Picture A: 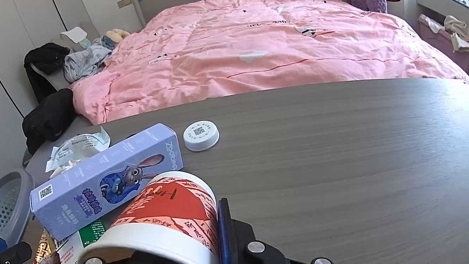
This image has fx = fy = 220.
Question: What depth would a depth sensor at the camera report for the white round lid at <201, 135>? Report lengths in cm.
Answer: 23.6

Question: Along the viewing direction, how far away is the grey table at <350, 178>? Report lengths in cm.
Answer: 16.0

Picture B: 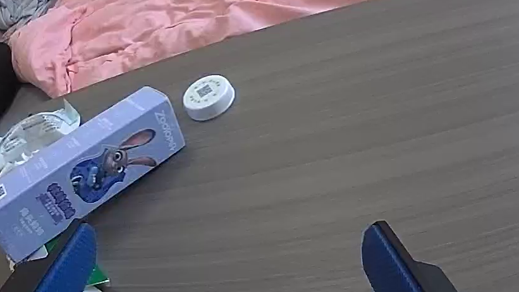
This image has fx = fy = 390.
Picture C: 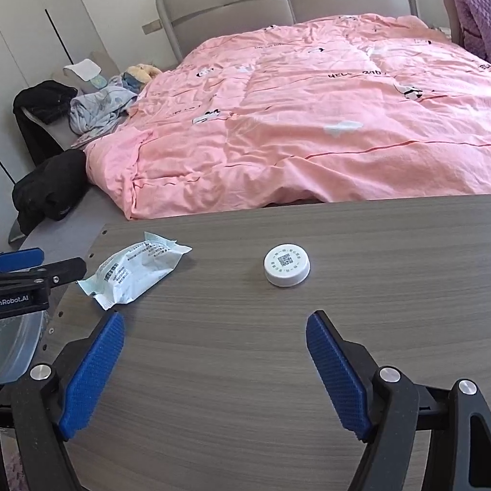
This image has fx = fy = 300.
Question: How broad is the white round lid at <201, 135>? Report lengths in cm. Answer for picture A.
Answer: 3.9

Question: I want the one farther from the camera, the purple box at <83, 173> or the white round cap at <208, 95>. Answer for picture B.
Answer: white round cap

